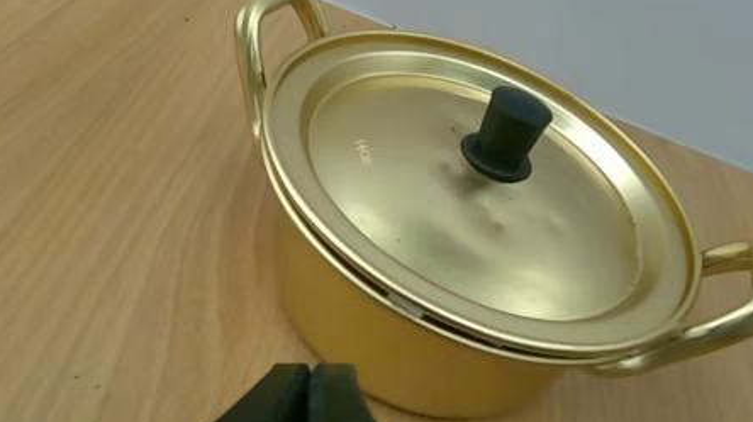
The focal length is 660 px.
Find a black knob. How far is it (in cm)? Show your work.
Position in the image: (514, 121)
Edge pixels: (486, 175), (527, 94)
Size in the image = √((527 - 486)² + (175 - 94)²) = 91 px
True size ≈ 3.1 cm
Distance from the camera = focal length × true size / size in the image = 660 × 3.1 / 91 = 22.5 cm
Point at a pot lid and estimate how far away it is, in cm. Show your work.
Position in the image: (506, 219)
Edge pixels: (263, 121), (700, 270)
Size in the image = √((700 - 263)² + (270 - 121)²) = 462 px
True size ≈ 15.9 cm
Distance from the camera = focal length × true size / size in the image = 660 × 15.9 / 462 = 22.7 cm
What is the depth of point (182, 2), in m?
0.389
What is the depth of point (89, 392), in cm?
20.4
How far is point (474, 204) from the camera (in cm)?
21.8
